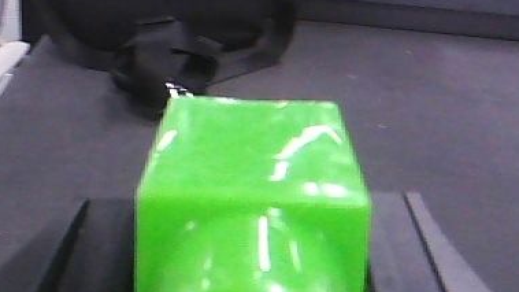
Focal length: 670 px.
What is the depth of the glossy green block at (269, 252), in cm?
9.0
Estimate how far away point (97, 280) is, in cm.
9.3
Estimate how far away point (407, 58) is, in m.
0.90
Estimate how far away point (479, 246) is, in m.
0.58
